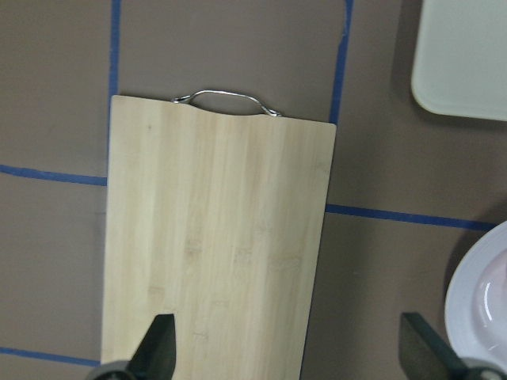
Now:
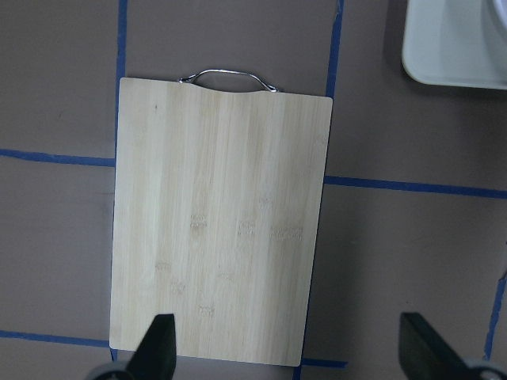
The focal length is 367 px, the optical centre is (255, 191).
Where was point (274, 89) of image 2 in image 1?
[274, 113]
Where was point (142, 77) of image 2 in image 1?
[136, 96]
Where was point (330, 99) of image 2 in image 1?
[334, 125]
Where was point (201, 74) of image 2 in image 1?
[197, 94]
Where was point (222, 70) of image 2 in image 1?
[219, 91]
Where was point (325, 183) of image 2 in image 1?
[327, 211]
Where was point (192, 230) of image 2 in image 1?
[186, 256]
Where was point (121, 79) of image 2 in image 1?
[113, 97]
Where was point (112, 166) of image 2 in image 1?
[104, 186]
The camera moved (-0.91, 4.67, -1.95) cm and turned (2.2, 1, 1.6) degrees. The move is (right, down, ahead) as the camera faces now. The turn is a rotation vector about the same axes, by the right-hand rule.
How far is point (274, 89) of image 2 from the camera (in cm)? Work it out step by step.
Same point in image 1: (274, 113)
Lens distortion: small
Without the rotation = (274, 113) rotated by (-2.2, -1, -1.6) degrees = (265, 127)
Disparity in y = 127 - 89 = 38 px
Pixels from centre = 127 - 191 = -64 px
Depth = (focal length · move down - pixels from centre · move ahead) / disparity = (367 · 4.67 - (-64) · (-1.95)) / 38 = (1713.89 - 124.8) / 38 = 1589.09 / 38 = 41.8 cm
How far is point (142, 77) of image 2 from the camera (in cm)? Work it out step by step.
Same point in image 1: (136, 96)
Lens distortion: small
Without the rotation = (136, 96) rotated by (-2.2, -1, -1.6) degrees = (128, 114)
Disparity in y = 114 - 77 = 37 px
Pixels from centre = 114 - 191 = -77 px
Depth = (focal length · move down - pixels from centre · move ahead) / disparity = (367 · 4.67 - (-77) · (-1.95)) / 37 = (1713.89 - 150.15) / 37 = 1563.74 / 37 = 42.3 cm
